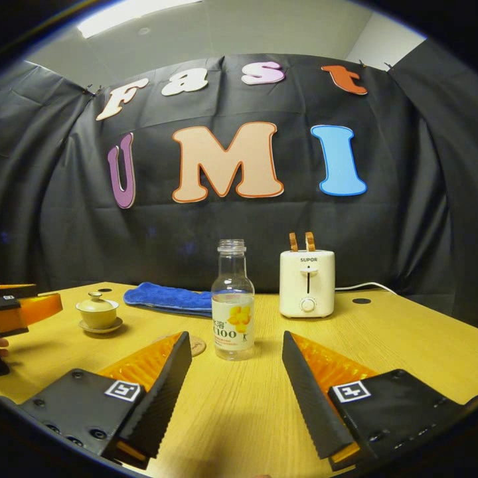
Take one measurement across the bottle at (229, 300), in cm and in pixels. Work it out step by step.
True span ≈ 5.6 cm
Opposite edges: (212, 300), (253, 300)
Apparent span = 253 - 212 = 41 px
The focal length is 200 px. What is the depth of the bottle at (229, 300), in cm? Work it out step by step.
Depth = focal length · true span / apparent span = 200 · 5.6 / 41 = 27.3 cm
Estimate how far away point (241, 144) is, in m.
0.56
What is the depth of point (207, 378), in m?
0.21
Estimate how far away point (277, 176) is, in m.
0.57
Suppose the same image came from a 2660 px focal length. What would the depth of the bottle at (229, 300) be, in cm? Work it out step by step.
Depth = focal length · true span / apparent span = 2660 · 5.6 / 41 = 363.3 cm
